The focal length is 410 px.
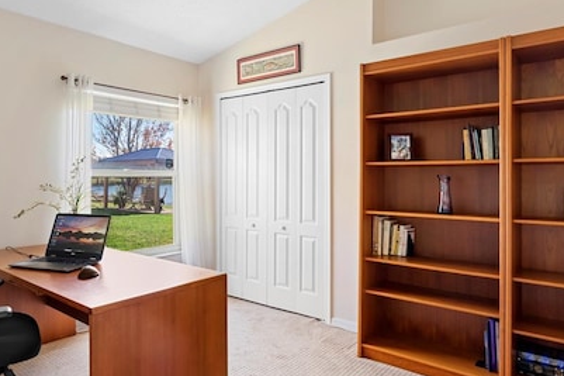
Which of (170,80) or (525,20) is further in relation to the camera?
(170,80)

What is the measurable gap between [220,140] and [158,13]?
4.86 ft

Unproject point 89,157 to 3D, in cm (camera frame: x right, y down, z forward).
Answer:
(-168, -27, 332)

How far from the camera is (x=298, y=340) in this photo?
3.33 meters

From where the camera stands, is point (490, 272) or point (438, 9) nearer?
point (490, 272)

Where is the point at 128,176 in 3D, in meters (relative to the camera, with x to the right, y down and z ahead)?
(-1.52, -0.11, 3.82)

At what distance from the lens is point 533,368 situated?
8.87 ft

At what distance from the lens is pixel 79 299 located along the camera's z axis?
166cm

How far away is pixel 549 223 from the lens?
2.50 metres

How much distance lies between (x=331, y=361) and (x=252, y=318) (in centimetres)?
97

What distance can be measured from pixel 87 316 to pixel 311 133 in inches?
104

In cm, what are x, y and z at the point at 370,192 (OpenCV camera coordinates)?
(64, 3, 318)

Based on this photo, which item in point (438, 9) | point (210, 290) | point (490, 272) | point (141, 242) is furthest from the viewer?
point (141, 242)

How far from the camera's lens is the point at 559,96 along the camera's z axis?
2.56 meters

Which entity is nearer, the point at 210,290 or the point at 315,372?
the point at 210,290

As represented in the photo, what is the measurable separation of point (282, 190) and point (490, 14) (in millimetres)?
2095

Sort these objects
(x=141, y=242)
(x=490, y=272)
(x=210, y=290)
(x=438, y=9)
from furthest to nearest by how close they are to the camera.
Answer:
(x=141, y=242)
(x=438, y=9)
(x=490, y=272)
(x=210, y=290)

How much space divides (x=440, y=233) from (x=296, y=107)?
1.62 meters

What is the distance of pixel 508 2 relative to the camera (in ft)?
9.99

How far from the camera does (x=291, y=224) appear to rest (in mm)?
3911

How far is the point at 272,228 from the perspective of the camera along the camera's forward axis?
4042mm

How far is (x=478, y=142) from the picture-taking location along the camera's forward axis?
2.86 m

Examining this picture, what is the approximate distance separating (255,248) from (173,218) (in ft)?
3.09
